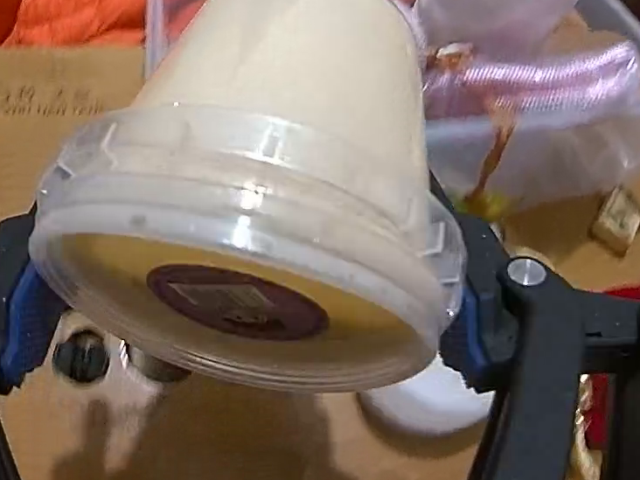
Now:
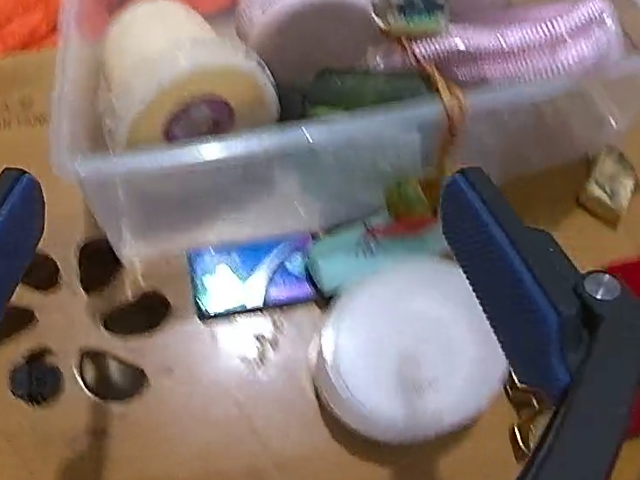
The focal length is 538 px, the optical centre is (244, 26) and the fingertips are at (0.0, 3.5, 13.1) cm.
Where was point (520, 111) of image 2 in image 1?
[546, 142]
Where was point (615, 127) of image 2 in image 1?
[627, 167]
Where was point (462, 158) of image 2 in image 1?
[500, 177]
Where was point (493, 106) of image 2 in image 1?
[525, 133]
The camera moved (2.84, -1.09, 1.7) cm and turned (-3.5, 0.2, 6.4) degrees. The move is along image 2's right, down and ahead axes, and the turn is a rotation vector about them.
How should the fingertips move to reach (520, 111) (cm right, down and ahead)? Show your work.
Match in image 1: (546, 142)
Lens distortion: too large to triangulate
Depth ≈ 16.9 cm
Right of the camera ≈ 9.7 cm
Down from the camera ≈ 3.0 cm
Offset = (right, down, depth) - fingertips = (9.7, 3.0, 16.9) - (0.0, 3.5, 13.1) = (9.7, -0.5, 3.8) cm
Would the fingertips close on that exact spot? no
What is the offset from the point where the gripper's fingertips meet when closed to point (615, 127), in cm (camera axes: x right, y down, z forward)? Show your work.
Match in image 1: (627, 167)
Lens distortion: too large to triangulate
Depth ≈ 20.6 cm
Right of the camera ≈ 17.5 cm
Down from the camera ≈ 4.7 cm
Offset = (right, down, depth) - fingertips = (17.5, 4.7, 20.6) - (0.0, 3.5, 13.1) = (17.5, 1.2, 7.5) cm
Would the fingertips close on that exact spot? no
